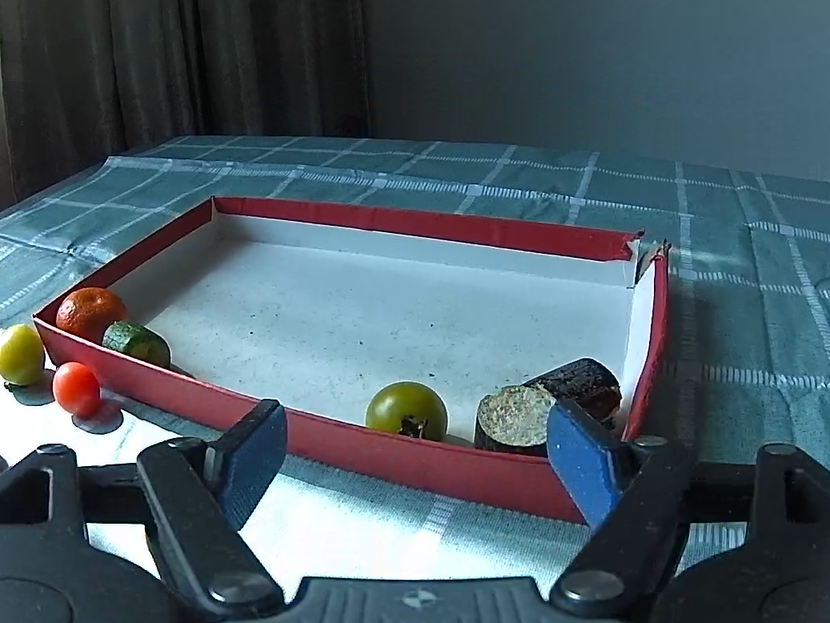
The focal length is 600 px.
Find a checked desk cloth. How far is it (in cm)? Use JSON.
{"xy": [822, 321], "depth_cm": 30.6}
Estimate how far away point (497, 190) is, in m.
0.51
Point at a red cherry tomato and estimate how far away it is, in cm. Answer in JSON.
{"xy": [74, 386], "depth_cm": 26.4}
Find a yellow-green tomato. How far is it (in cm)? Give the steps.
Position in the image: (404, 407)
Endpoints: (370, 401), (447, 415)
Size in the image = √((447 - 370)² + (415 - 401)²) = 78 px
Physical size ≈ 3.1 cm
Distance from the camera = focal length · physical size / size in the image = 600 · 3.1 / 78 = 23.8 cm
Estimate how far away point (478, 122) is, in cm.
129.3
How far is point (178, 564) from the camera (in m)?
0.06
